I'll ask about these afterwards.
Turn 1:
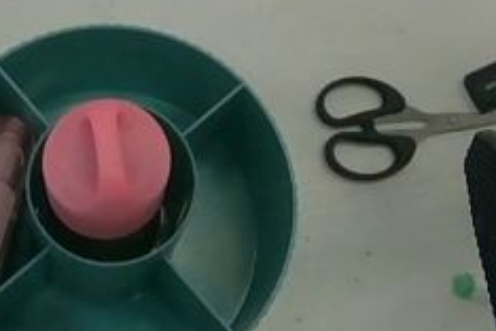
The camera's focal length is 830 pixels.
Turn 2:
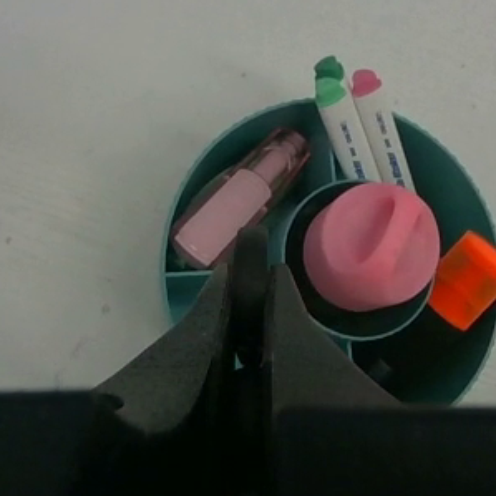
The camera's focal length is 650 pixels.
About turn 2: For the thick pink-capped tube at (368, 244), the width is 4.6 cm.
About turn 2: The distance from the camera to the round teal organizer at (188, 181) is 26.5 cm.
